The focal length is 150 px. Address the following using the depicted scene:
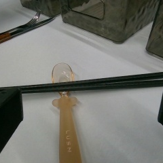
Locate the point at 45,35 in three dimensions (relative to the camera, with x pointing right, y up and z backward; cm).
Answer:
(-7.0, 8.7, -27.8)

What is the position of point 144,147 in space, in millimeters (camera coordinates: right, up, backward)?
(56, -58, -131)

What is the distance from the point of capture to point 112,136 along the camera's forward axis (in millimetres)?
139

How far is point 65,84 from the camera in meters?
0.173

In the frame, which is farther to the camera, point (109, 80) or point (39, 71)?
point (39, 71)

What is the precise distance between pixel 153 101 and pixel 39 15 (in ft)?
1.001

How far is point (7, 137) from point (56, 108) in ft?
0.311

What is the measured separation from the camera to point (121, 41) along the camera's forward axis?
23.5cm

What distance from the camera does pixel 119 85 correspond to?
172 mm

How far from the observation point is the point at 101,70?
0.201m

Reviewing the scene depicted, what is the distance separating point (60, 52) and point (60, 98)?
0.099m

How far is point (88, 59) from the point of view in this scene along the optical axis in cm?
21.9

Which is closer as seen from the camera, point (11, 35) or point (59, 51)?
point (59, 51)

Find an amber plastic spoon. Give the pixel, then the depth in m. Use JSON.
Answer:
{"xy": [65, 102], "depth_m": 0.159}

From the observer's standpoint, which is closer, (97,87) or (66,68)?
(97,87)

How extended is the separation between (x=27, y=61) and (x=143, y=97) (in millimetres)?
173

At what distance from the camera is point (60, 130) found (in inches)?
5.32

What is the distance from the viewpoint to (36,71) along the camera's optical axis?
0.692 feet
